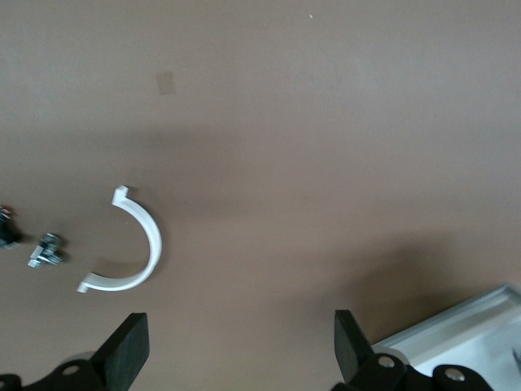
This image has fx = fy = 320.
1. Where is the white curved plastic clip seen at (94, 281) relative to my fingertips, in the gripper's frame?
left by 26.7 cm, then down by 10.4 cm, then forward by 34.3 cm
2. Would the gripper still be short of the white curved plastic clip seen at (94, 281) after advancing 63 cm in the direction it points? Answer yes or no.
no
